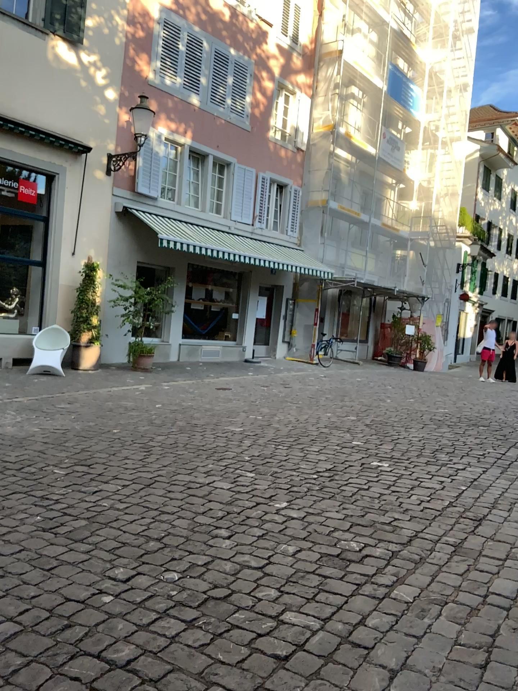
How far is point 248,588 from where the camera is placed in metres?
2.54

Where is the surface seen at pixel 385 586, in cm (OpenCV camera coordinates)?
(57, 110, 258)

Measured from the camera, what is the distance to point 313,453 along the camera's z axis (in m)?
4.86

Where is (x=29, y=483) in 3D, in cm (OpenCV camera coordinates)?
(-156, 99, 396)

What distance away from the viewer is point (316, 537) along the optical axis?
3121 millimetres

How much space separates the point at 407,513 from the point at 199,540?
1.31 meters

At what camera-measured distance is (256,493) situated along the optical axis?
3811 mm

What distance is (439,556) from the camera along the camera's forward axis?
2.91 meters

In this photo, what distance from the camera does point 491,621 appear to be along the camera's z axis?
2.32 metres

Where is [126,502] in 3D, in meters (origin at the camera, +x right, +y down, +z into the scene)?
(-0.82, 1.02, 3.59)

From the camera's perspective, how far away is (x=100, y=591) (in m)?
2.48

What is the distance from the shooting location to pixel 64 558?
2.79m

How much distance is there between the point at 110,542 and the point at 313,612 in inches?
46.2

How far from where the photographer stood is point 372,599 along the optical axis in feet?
8.05
